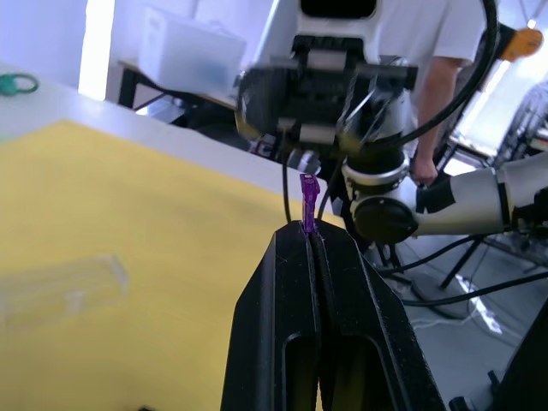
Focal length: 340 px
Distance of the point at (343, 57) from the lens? ~7.3 in
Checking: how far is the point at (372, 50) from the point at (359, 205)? ~8.0 in
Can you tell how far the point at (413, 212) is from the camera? ~14.4 in
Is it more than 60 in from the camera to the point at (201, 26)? no
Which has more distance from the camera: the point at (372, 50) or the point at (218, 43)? the point at (218, 43)
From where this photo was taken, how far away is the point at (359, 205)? ~14.6 in
